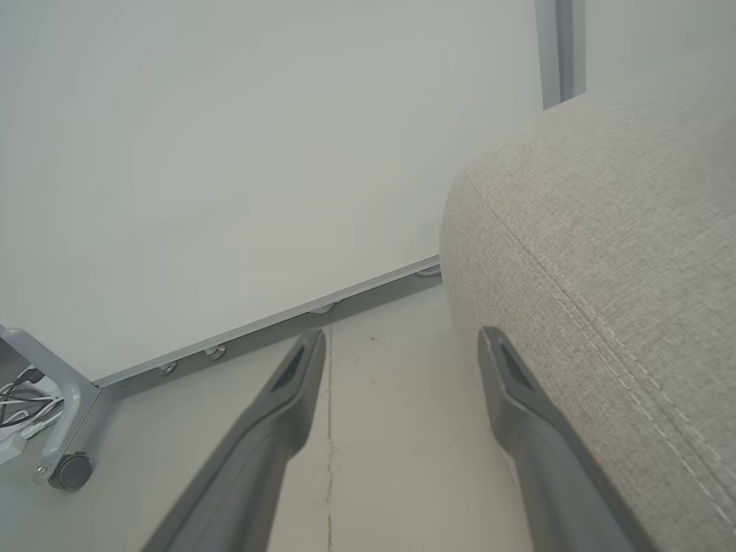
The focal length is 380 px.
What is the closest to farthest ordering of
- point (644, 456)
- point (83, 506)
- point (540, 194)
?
point (644, 456) < point (540, 194) < point (83, 506)

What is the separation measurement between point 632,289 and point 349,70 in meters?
0.464

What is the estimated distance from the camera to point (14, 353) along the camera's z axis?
1187 millimetres

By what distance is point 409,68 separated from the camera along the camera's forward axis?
496mm

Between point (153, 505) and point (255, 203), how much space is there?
0.459 m

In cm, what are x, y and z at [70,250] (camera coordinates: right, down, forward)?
(-44.2, -3.8, 58.3)

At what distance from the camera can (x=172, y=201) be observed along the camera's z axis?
560 mm

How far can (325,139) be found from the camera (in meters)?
0.538

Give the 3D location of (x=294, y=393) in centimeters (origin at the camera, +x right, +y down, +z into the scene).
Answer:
(-1.6, 2.6, 8.5)

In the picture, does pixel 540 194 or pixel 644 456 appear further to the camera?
pixel 540 194

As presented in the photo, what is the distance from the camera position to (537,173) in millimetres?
224

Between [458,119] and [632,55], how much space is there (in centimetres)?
27.5

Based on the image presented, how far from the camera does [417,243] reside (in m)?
0.662

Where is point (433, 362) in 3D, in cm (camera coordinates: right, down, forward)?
(9.7, 12.7, 55.1)

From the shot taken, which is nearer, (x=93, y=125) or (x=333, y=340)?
(x=93, y=125)

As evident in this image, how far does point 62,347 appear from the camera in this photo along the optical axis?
0.685 metres

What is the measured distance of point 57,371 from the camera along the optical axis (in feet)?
2.294

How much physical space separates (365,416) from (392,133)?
0.405 meters

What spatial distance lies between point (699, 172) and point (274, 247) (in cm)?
56.1

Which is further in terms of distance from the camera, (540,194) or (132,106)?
(132,106)

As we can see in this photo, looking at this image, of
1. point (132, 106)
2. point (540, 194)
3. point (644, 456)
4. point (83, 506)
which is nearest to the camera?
point (644, 456)

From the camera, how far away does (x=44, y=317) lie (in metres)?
0.644

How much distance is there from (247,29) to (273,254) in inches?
12.47
